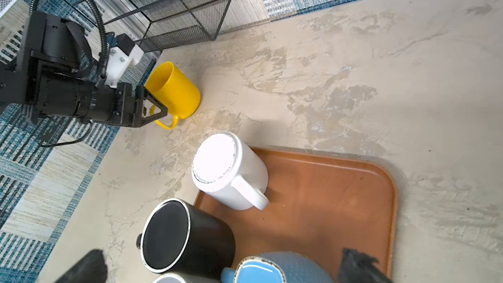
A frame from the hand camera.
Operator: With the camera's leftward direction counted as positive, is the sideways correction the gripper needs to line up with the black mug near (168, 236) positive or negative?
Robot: positive
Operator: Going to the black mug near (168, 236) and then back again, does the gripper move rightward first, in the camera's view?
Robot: no
